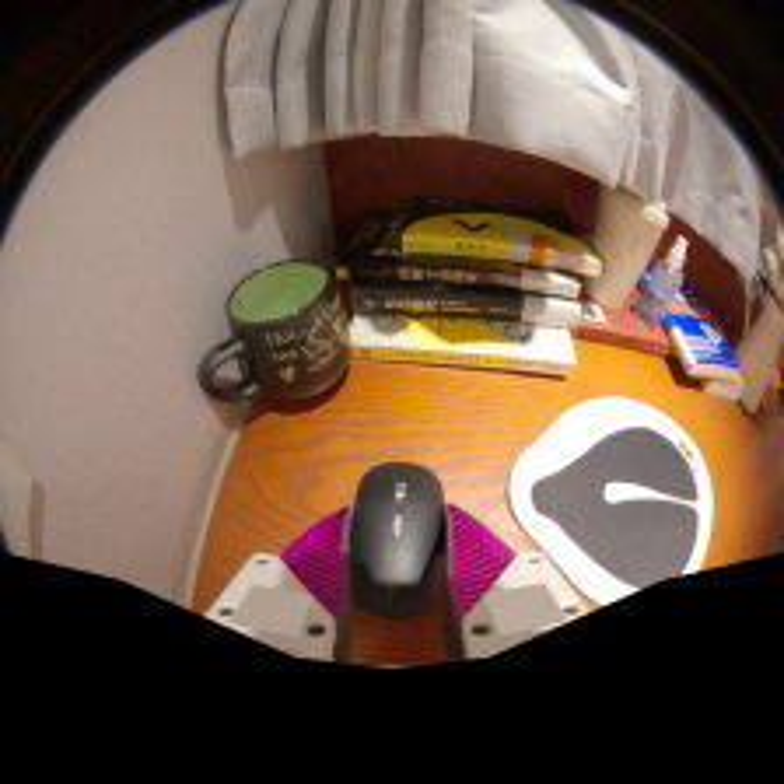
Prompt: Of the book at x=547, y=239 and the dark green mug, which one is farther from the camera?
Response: The book, it's more distant.

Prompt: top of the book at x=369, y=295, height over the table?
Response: Its top is 5.4 cm up.

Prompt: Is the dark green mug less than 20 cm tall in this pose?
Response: Yes

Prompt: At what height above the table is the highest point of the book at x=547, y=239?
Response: Its top is 9.5 cm up.

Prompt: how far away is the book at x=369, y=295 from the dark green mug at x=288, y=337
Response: Close to 10.9 cm.

